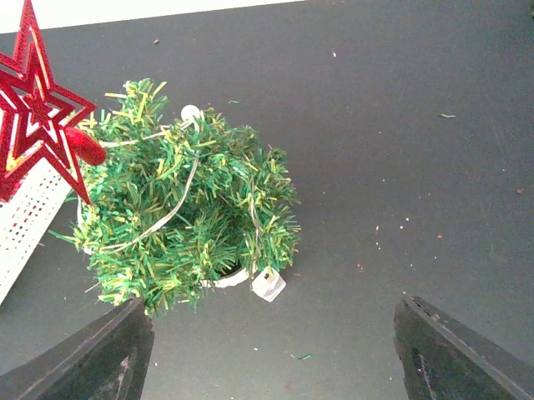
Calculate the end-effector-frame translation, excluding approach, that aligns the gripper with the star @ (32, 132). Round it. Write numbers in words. ten centimetres left, then four centimetres up
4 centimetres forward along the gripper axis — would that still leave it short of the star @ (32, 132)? yep
